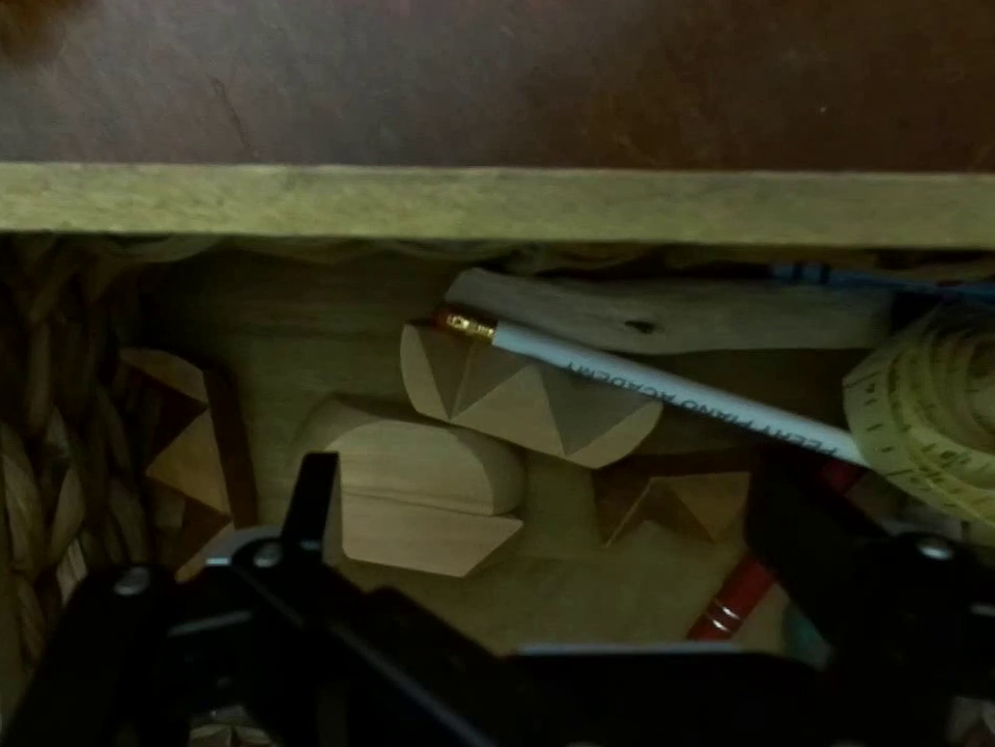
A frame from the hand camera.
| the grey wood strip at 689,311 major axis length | 4 inches |
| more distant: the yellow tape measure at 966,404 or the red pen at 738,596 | the red pen |
